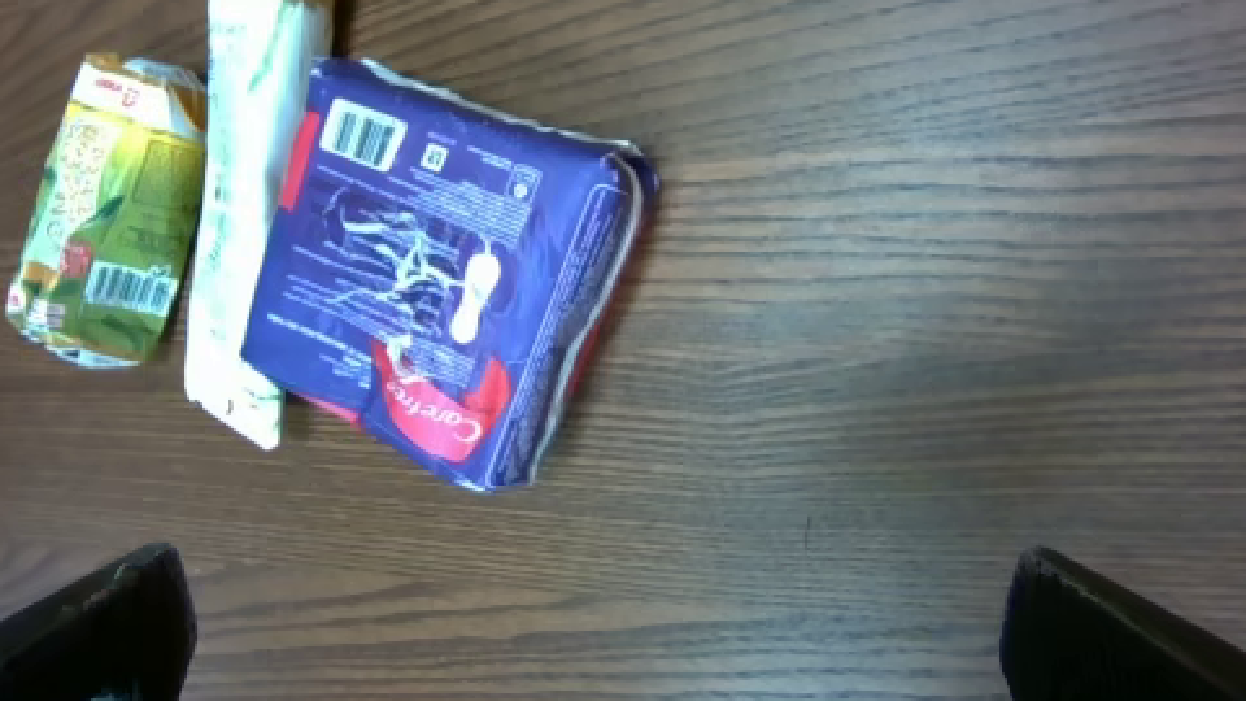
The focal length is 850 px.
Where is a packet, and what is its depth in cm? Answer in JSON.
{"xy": [118, 201], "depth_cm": 36.2}
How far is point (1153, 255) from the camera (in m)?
0.258
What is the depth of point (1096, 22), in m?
0.263
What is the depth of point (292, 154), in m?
0.310
